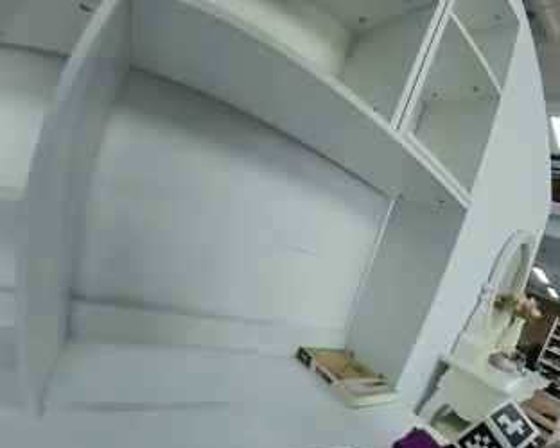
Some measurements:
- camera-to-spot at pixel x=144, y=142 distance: 51.6 cm
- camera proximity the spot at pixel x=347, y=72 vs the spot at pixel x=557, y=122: The spot at pixel x=347, y=72
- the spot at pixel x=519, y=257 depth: 139.6 cm
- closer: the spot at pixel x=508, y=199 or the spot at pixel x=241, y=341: The spot at pixel x=241, y=341
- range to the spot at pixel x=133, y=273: 52.2 cm
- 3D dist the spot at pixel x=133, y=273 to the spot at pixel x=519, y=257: 207.6 cm
